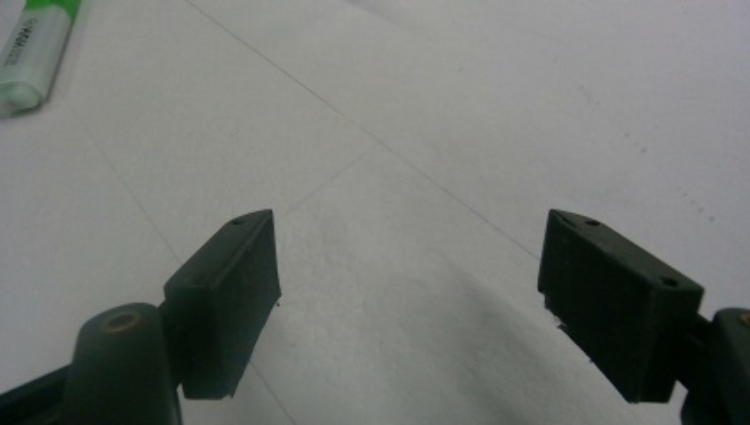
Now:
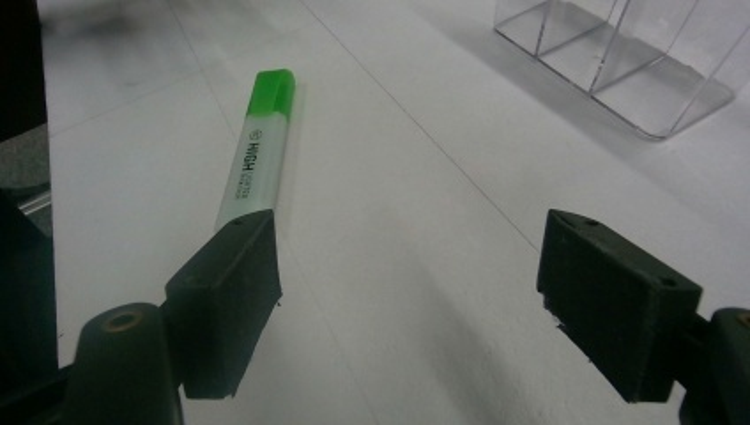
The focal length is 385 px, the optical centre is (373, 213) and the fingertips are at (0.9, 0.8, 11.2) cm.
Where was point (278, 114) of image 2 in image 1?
[56, 7]
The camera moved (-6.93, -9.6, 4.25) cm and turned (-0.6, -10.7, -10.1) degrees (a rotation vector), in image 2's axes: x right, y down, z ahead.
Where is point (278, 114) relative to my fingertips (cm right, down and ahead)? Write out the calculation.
In image 1: (56, 7)
Lens distortion: small
Corrected for the turn = (56, 7) rotated by (0.6, 10.7, 10.1) degrees = (195, -16)
Disparity in y = -16 - 114 = -130 px
Pixels from centre = -16 - 213 = -229 px
Depth = (focal length * move down - pixels from centre * move ahead) / disparity = (385 * (-9.6) - (-229) * 4.25) / (-130) = (-3696 - (-973.25)) / (-130) = -2722.75 / (-130) = 20.9 cm
Right of the camera = (x - centre x) * depth / focal length = (278 - 373) * 20.9 / 385 = -5.2 cm
Down from the camera = (y - centre y) * depth / focal length = (114 - 213) * 20.9 / 385 = -5.4 cm
Offset = (right, down, depth) - fingertips = (-5.2, -5.4, 20.9) - (0.9, 0.8, 11.2) = (-6.1, -6.2, 9.7) cm
Would the fingertips close on that exact spot? no
